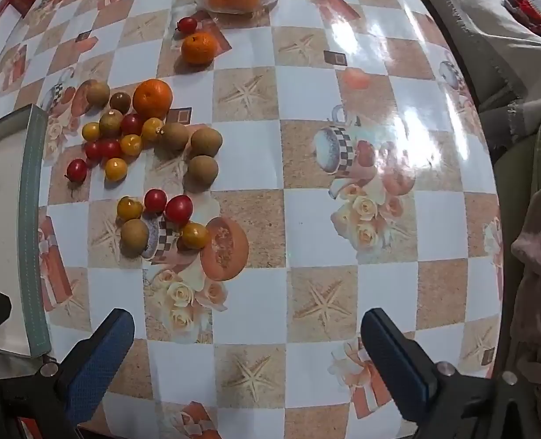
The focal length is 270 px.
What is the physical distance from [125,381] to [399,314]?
270 mm

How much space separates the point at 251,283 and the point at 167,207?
0.307 ft

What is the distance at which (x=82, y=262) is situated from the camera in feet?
0.707

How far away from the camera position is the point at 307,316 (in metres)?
0.216

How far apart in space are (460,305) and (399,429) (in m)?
0.144

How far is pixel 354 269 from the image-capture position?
0.729 feet

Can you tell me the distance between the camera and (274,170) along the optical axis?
0.231m

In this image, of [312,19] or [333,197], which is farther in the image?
[312,19]

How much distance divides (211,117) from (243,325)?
18.9cm

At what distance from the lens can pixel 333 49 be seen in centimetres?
25.1

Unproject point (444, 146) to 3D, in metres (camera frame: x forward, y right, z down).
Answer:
(0.235, 0.185, -0.079)

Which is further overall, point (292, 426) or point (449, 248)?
point (449, 248)

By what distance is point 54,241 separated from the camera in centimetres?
21.6

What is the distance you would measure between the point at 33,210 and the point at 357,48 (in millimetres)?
403

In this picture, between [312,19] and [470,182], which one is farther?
[312,19]

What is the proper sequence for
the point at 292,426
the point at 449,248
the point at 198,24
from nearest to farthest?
1. the point at 292,426
2. the point at 449,248
3. the point at 198,24

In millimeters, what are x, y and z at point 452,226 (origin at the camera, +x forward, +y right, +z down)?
(225, 181, 4)

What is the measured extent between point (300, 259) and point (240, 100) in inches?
6.19

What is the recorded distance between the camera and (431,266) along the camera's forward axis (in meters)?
0.221

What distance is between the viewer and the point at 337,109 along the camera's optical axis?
0.241m

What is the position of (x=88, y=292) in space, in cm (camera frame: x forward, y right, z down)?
(21.2, -17.5, 6.9)

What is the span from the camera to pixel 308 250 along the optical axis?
224 millimetres

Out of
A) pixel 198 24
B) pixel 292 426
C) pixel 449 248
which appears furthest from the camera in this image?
pixel 198 24
